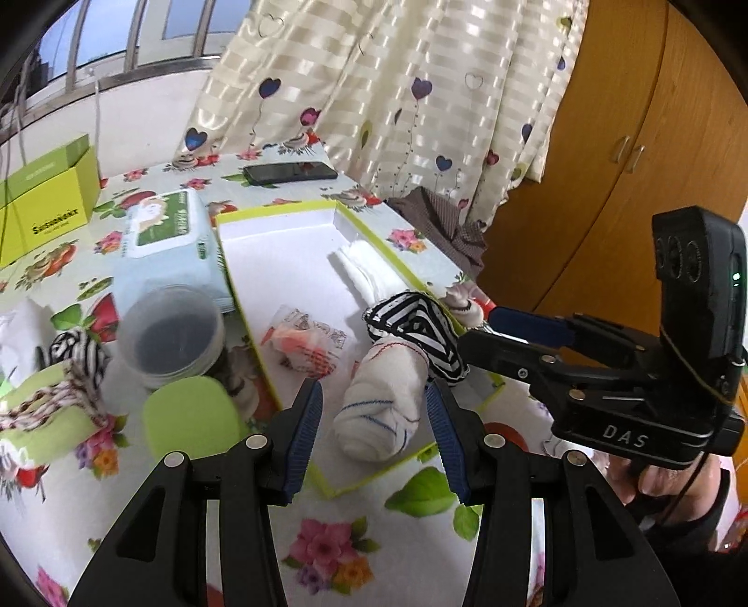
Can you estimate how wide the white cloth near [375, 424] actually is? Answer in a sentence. The real width of the white cloth near [375, 424] is roughly 46 mm.
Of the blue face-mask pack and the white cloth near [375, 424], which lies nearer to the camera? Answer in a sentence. Between the blue face-mask pack and the white cloth near [375, 424], the one that comes first in depth is the white cloth.
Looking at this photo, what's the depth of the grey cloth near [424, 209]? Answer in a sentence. By my estimate, the grey cloth near [424, 209] is 679 mm from the camera.
